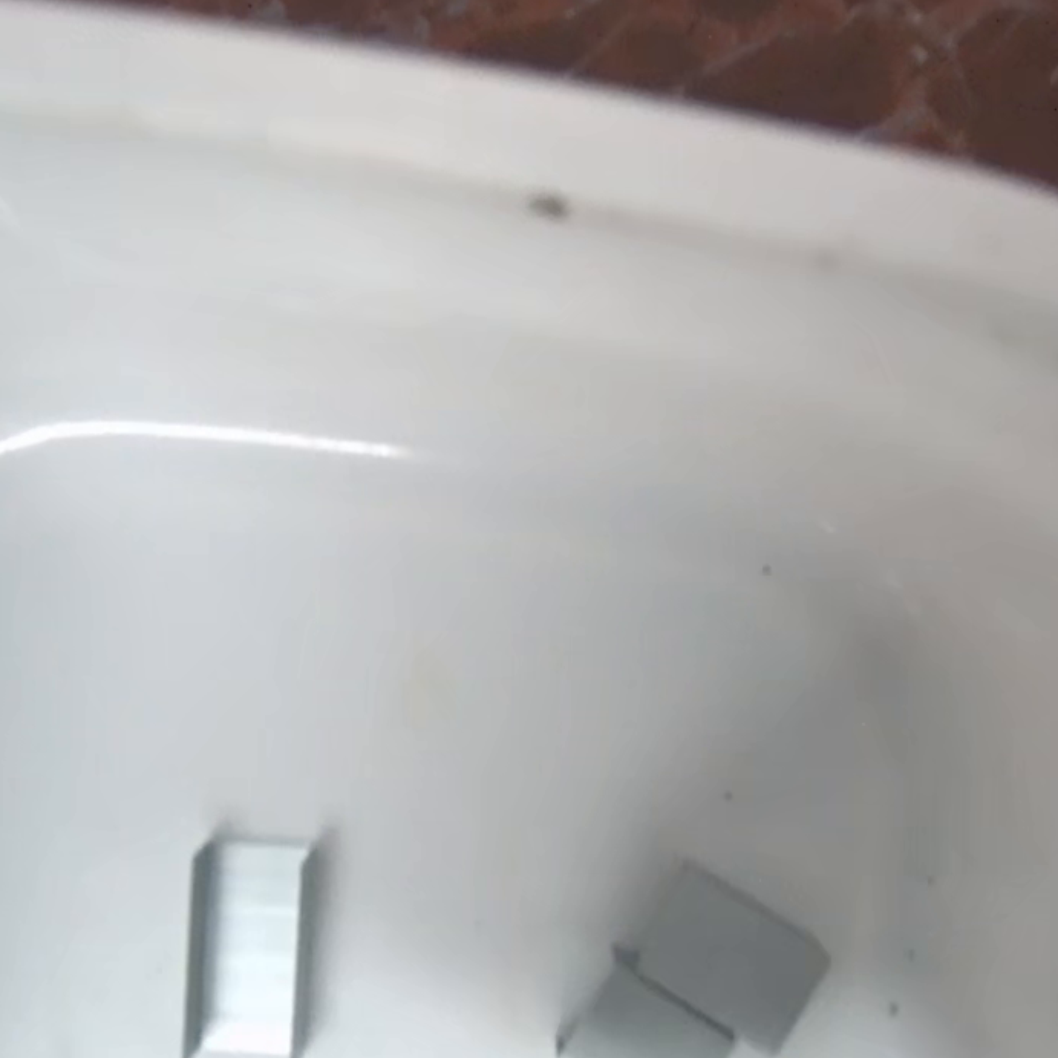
Operator: What's the staple strip's width, in cm?
Robot: 1.5
Operator: Please, the length of the staple strip, in cm?
Robot: 2.4
Operator: How far does the camera sit from the staple strip, in cm?
Robot: 11.9
